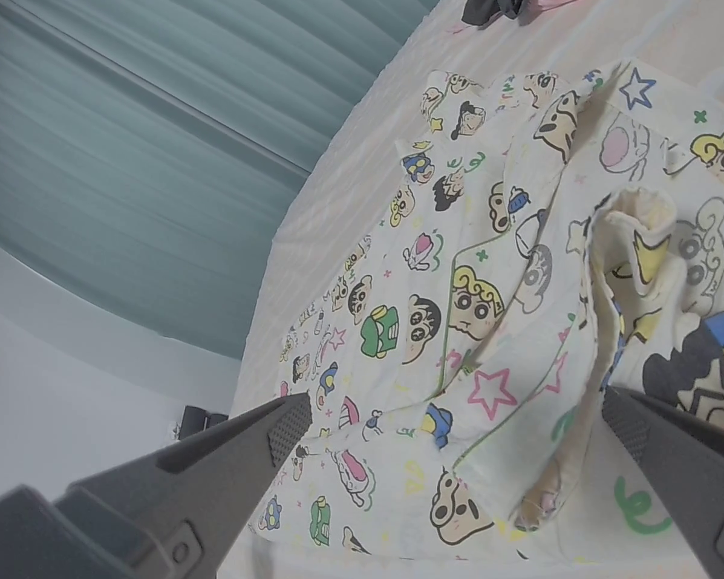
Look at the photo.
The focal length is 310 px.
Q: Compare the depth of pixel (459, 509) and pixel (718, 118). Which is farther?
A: pixel (459, 509)
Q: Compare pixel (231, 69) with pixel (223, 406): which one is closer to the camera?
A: pixel (231, 69)
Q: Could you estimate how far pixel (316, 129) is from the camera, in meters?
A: 1.41 m
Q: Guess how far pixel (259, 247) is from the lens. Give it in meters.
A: 1.84 m
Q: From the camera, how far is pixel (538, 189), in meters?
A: 0.16 m
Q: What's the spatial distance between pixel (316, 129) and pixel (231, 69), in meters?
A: 0.49 m
